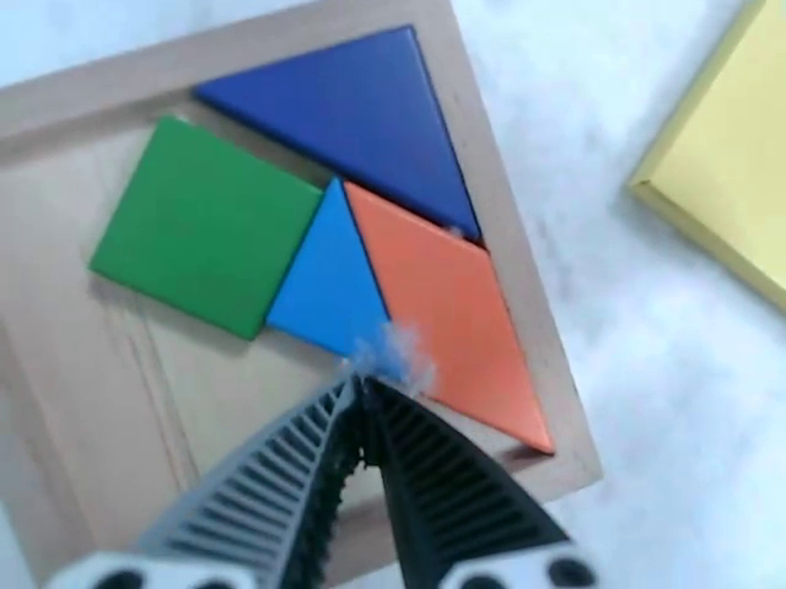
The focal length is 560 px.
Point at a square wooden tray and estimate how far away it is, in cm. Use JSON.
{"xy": [518, 271], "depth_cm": 11.6}
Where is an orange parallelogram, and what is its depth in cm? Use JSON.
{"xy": [448, 319], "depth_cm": 11.3}
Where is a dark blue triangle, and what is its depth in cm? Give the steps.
Pixel: (357, 111)
Edges: (334, 170), (410, 25)
Size in the image = √((410 − 334)² + (170 − 25)²) = 164 px
Real size ≈ 3.2 cm
Depth = focal length × real size / size in the image = 560 × 3.2 / 164 = 10.9 cm
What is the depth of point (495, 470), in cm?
9.4
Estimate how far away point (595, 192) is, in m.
0.117
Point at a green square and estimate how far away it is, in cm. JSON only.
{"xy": [203, 221], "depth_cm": 10.7}
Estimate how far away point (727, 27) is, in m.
0.116
